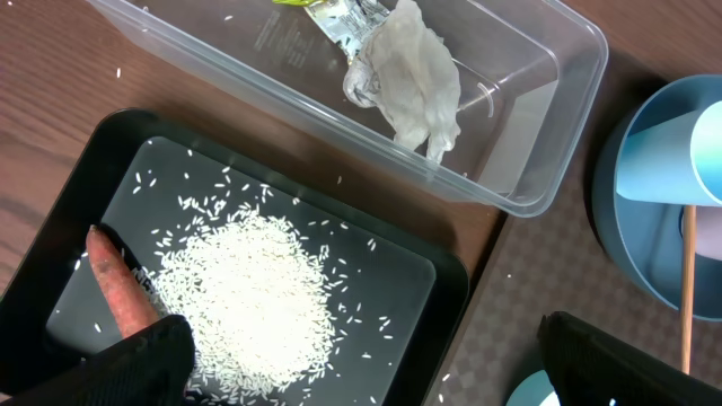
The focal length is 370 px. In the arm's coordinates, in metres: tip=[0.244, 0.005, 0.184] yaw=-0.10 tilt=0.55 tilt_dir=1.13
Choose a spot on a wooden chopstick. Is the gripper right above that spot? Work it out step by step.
Wooden chopstick: at (685, 353)
Spot straight below the gripper: (312, 260)
Error right in the picture ≈ 0.295 m
Error up in the picture ≈ -0.072 m
Picture right, in the arm's axes = (cos(yaw), sin(yaw)) = (cos(-0.10), sin(-0.10)) = (0.995, -0.100)
Picture up, in the arm's axes = (-sin(yaw), cos(yaw)) = (0.100, 0.995)
Move = error right × picture right + error up × picture up = 0.295 × (0.995, -0.100) + (-0.072) × (0.100, 0.995) = (0.286, -0.101) m
Target = tip + move = (0.244, 0.005) + (0.286, -0.101) = (0.530, -0.096) m
Distance to move = √(0.286² + (-0.101)²) = 0.303 m
Lined up (within 0.02 m)? 0.303 ≥ 0.02, so no
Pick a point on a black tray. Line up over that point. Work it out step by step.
Black tray: at (410, 285)
Spot straight below the gripper: (312, 260)
Error right in the picture ≈ 0.080 m
Error up in the picture ≈ -0.021 m
Picture right, in the arm's axes = (cos(yaw), sin(yaw)) = (cos(-0.10), sin(-0.10)) = (0.995, -0.100)
Picture up, in the arm's axes = (-sin(yaw), cos(yaw)) = (0.100, 0.995)
Move = error right × picture right + error up × picture up = 0.080 × (0.995, -0.100) + (-0.021) × (0.100, 0.995) = (0.077, -0.029) m
Target = tip + move = (0.244, 0.005) + (0.077, -0.029) = (0.321, -0.024) m
Distance to move = √(0.077² + (-0.029)²) = 0.082 m
Lined up before moving (within 0.02 m)? 0.082 ≥ 0.02, so no
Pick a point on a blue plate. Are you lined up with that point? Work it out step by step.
Blue plate: at (637, 224)
Spot straight below the gripper: (312, 260)
Error right in the picture ≈ 0.297 m
Error up in the picture ≈ 0.030 m
Picture right, in the arm's axes = (cos(yaw), sin(yaw)) = (cos(-0.10), sin(-0.10)) = (0.995, -0.100)
Picture up, in the arm's axes = (-sin(yaw), cos(yaw)) = (0.100, 0.995)
Move = error right × picture right + error up × picture up = 0.297 × (0.995, -0.100) + 0.030 × (0.100, 0.995) = (0.299, 0.000) m
Target = tip + move = (0.244, 0.005) + (0.299, 0.000) = (0.543, 0.005) m
Distance to move = √(0.299² + 0.000²) = 0.299 m
Lined up (within 0.02 m)? 0.299 ≥ 0.02, so no
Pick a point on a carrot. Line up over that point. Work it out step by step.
Carrot: at (133, 311)
Spot straight below the gripper: (312, 260)
Error right in the picture ≈ -0.118 m
Error up in the picture ≈ -0.032 m
Picture right, in the arm's axes = (cos(yaw), sin(yaw)) = (cos(-0.10), sin(-0.10)) = (0.995, -0.100)
Picture up, in the arm's axes = (-sin(yaw), cos(yaw)) = (0.100, 0.995)
Move = error right × picture right + error up × picture up = -0.118 × (0.995, -0.100) + (-0.032) × (0.100, 0.995) = (-0.121, -0.020) m
Target = tip + move = (0.244, 0.005) + (-0.121, -0.020) = (0.123, -0.015) m
Distance to move = √((-0.121)² + (-0.020)²) = 0.123 m
Lined up before moving (within 0.02 m)? 0.123 ≥ 0.02, so no
